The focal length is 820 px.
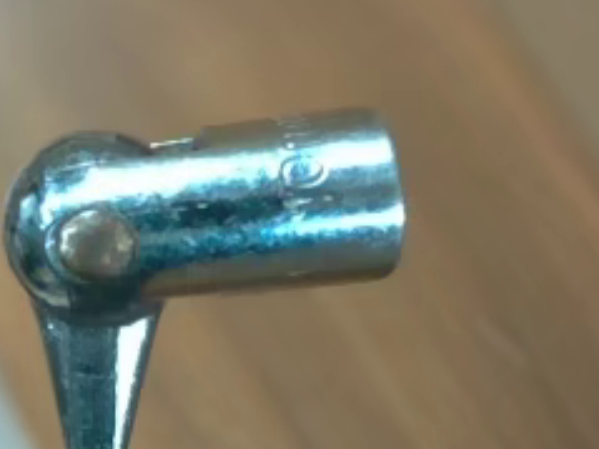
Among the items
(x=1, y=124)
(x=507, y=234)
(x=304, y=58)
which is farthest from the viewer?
(x=507, y=234)

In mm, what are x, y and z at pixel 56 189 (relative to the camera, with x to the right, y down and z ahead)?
(-22, -3, 71)

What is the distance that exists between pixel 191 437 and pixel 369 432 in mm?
91

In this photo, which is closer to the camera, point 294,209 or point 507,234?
point 294,209

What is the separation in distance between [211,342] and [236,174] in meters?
0.319

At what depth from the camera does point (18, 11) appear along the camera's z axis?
38.0cm

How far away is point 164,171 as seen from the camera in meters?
0.073

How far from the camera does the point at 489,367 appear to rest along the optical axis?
1.469ft

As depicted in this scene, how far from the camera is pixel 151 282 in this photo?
0.241 ft

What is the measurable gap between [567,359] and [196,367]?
20.4cm

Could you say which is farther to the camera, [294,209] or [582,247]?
[582,247]

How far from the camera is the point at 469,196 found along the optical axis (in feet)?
1.527

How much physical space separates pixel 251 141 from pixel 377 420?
356mm

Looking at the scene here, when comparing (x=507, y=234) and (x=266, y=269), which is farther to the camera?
(x=507, y=234)

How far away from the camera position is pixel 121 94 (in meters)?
0.394

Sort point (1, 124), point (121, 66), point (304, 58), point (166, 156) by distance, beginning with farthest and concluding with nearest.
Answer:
point (304, 58), point (121, 66), point (1, 124), point (166, 156)

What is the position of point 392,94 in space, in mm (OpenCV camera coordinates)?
(45, -68, 459)

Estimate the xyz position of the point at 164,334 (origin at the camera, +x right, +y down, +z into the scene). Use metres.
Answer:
(-0.063, 0.051, 0.376)

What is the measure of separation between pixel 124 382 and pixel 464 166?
1.332 feet

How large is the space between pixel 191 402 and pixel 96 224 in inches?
12.46

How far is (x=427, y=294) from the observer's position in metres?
0.441

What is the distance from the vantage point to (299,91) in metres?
0.436

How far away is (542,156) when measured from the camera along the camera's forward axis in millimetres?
491
